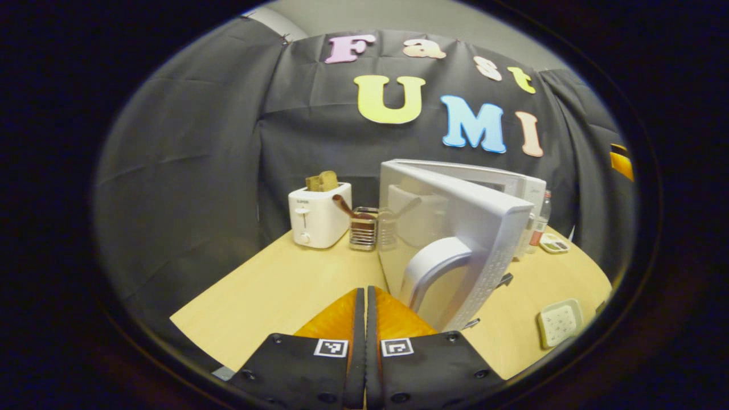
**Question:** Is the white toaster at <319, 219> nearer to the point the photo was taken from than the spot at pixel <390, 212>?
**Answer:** Nope.

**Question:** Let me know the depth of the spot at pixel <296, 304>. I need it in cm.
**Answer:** 28.5 centimeters.

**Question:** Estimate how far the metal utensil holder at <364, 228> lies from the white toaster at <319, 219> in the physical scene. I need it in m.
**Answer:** 0.131 meters.

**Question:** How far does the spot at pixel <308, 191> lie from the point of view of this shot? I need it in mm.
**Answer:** 542 millimeters.

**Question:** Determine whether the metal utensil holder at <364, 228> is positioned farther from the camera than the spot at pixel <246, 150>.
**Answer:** Nope.

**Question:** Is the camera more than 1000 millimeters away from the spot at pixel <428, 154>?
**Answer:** Nope.

